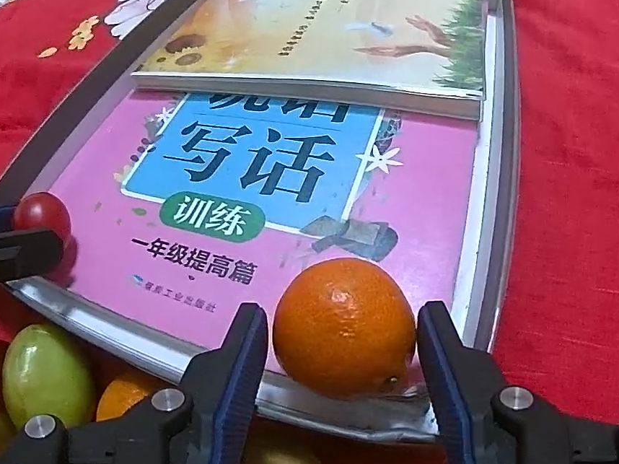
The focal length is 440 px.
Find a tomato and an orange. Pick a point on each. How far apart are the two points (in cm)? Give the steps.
Tomato: at (42, 213), depth: about 15.5 cm
Orange: at (344, 330), depth: about 10.3 cm
Offset in the image plane: about 13.0 cm
Depth offset = 15.5 - 10.3 = 5.2 cm
Total distance = sqrt(offset in the image plane^2 + depth offset^2) = sqrt(13.0^2 + 5.2^2) = 14.0 cm
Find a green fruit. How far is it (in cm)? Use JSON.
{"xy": [48, 374], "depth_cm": 12.0}
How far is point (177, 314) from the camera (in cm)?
15.4
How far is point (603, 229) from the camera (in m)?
0.16
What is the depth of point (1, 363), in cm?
13.0
